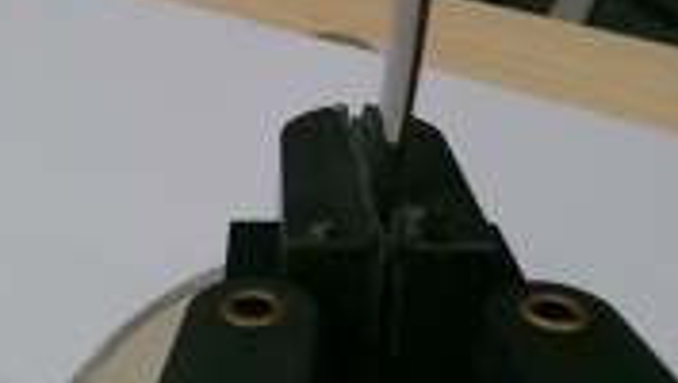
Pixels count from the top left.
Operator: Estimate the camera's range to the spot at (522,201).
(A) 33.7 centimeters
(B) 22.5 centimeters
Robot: A
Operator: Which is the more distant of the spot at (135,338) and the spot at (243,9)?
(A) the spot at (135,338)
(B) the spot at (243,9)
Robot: B
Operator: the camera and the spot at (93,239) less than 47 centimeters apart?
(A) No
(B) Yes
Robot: B
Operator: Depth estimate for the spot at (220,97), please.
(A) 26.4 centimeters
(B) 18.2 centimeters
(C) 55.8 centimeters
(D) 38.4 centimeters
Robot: D
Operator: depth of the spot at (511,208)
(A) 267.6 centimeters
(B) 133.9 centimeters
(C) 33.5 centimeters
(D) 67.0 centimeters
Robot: C
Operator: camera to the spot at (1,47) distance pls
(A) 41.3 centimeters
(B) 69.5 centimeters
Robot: A
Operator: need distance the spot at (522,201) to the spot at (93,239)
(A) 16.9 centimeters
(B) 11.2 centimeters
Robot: A
